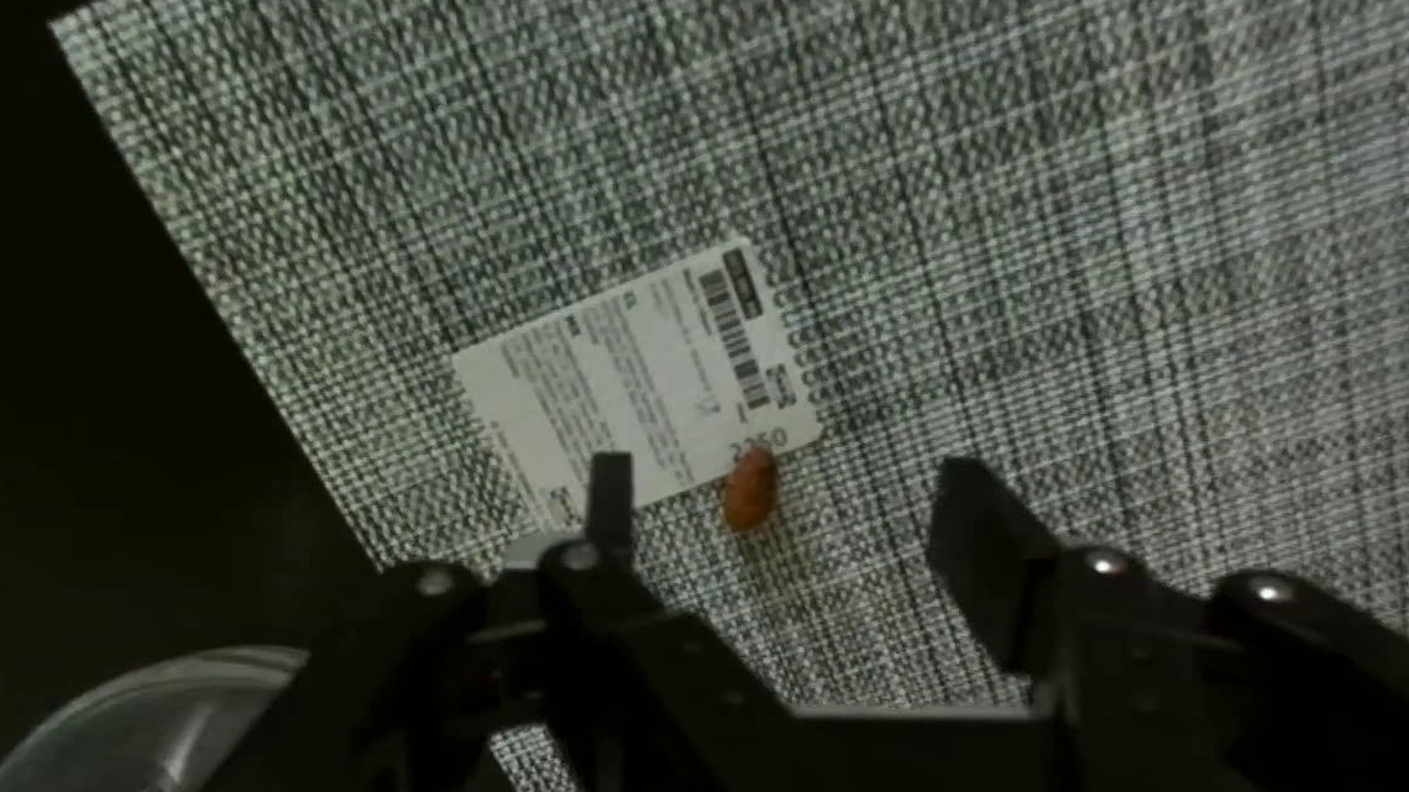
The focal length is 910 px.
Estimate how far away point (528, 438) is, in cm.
18.3
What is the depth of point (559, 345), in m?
0.175
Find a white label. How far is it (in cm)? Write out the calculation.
Position in the image: (637, 373)
Edges: (493, 448), (789, 335)
Apparent span = sqrt((789 - 493)**2 + (448 - 335)**2) = 317 px
Physical span ~ 6.3 cm
Depth = focal length * physical span / apparent span = 910 * 6.3 / 317 = 18.1 cm
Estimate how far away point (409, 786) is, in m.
0.109
